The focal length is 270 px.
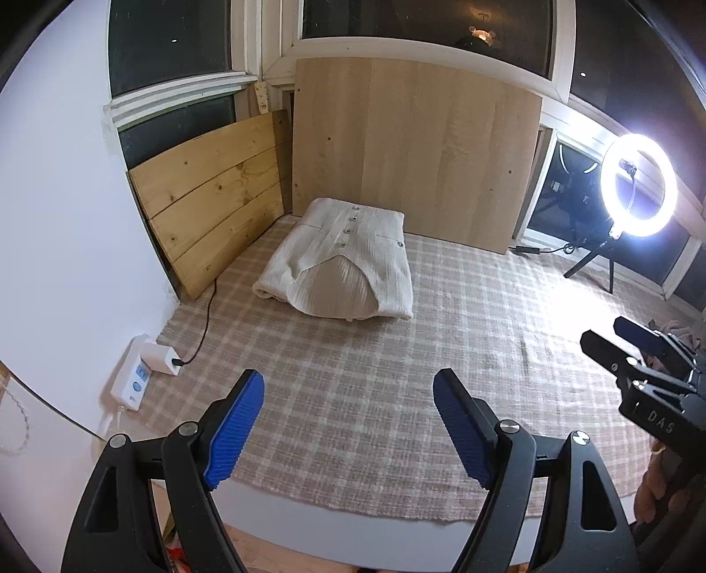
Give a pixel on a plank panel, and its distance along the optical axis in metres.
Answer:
(212, 199), 0.443 metres

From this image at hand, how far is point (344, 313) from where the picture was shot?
16.62 inches

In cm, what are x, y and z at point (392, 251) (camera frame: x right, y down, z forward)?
(7.9, -8.3, 48.2)

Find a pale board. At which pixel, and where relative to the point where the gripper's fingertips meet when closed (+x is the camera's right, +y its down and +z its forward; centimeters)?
(415, 150), offset (14.8, -36.2, 39.9)

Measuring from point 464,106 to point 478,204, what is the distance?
9.20 inches

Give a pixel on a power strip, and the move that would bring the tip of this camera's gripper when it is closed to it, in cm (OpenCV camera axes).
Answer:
(130,375), offset (-31.5, 7.8, 15.5)

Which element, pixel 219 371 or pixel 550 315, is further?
pixel 550 315

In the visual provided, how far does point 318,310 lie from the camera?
440 millimetres

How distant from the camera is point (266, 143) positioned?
540 mm

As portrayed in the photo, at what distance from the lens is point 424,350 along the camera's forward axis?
1.311 ft

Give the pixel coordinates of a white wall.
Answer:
(58, 199)

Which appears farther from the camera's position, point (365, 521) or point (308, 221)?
point (308, 221)

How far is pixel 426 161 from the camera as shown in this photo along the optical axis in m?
0.536

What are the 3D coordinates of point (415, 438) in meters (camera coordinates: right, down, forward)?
(0.084, 0.180, 0.304)

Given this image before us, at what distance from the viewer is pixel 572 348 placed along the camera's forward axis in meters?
0.395

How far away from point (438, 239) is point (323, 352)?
0.405 metres

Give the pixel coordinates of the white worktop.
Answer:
(66, 432)

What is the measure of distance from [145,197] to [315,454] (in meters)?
0.433

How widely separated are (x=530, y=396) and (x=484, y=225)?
41.0 centimetres

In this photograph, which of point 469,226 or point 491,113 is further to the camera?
point 469,226

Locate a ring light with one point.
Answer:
[637, 185]

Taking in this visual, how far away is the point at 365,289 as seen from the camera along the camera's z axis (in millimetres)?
421

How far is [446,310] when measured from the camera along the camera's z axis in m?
0.461
